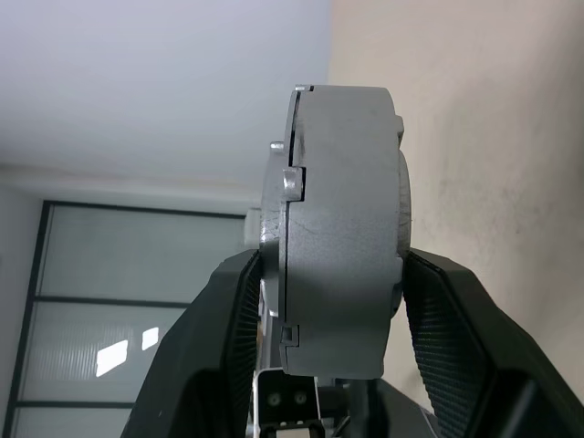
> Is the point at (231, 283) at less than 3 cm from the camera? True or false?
false
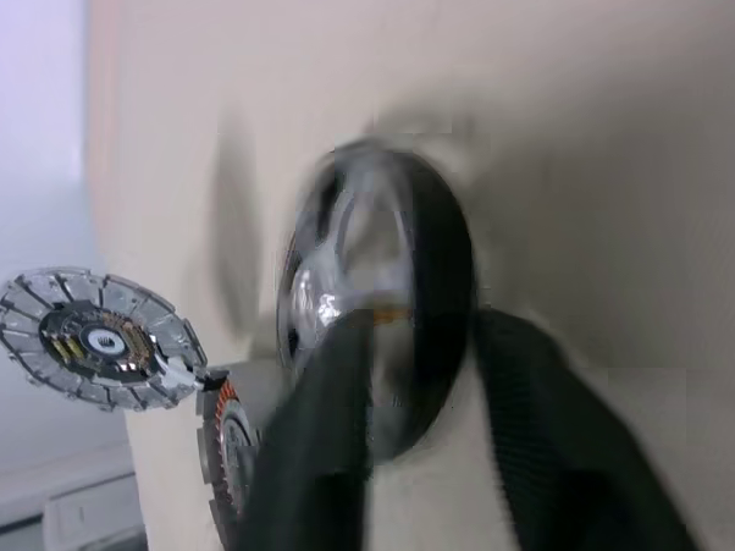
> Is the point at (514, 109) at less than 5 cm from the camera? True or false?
false
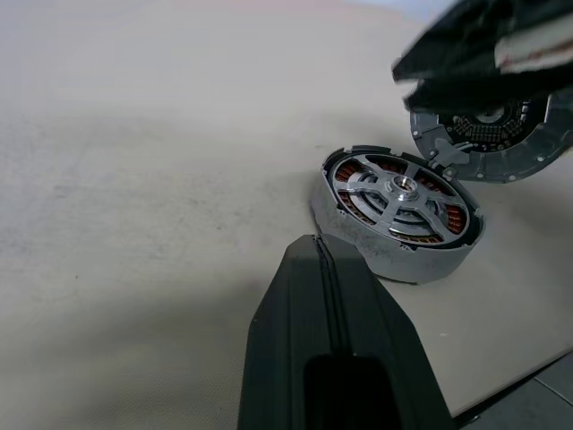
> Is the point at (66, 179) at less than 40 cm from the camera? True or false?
true
